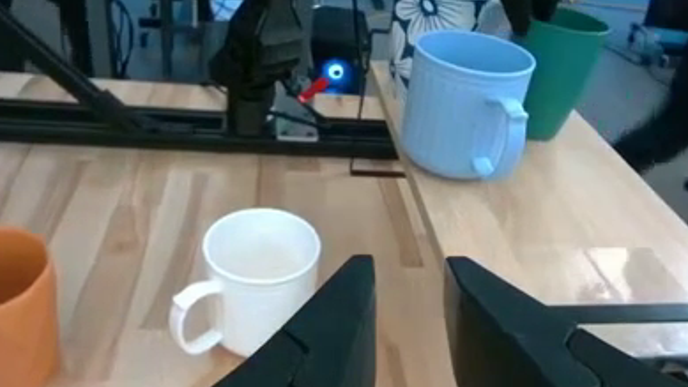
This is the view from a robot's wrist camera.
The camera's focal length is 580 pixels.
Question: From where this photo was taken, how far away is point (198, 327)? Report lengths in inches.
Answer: It's roughly 18.6 inches from the lens.

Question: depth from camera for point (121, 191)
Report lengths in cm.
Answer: Looks like 61.6 centimetres.

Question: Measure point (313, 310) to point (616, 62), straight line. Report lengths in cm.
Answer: Best guess: 434.5 centimetres.

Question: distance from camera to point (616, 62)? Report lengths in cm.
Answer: It's 387.7 centimetres away.

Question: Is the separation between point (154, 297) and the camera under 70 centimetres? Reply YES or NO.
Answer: YES

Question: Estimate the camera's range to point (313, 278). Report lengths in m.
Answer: Approximately 0.431 metres.

